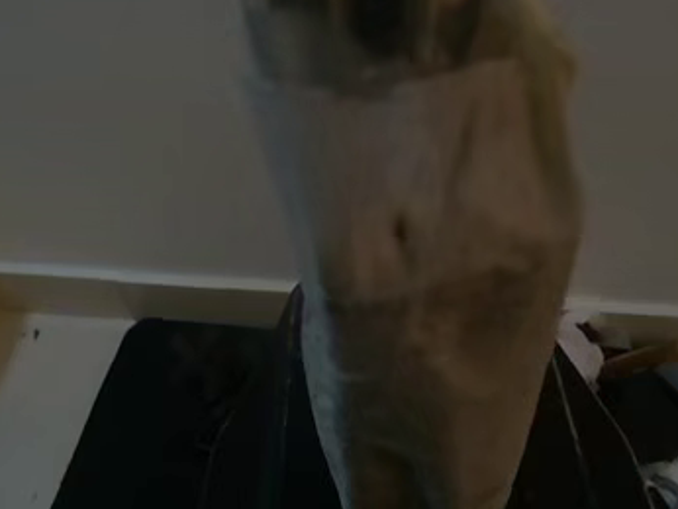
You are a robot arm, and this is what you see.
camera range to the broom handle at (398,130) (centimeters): 5.7
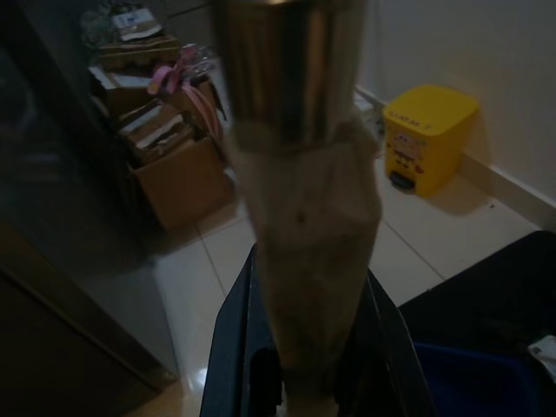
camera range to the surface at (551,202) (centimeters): 96.8
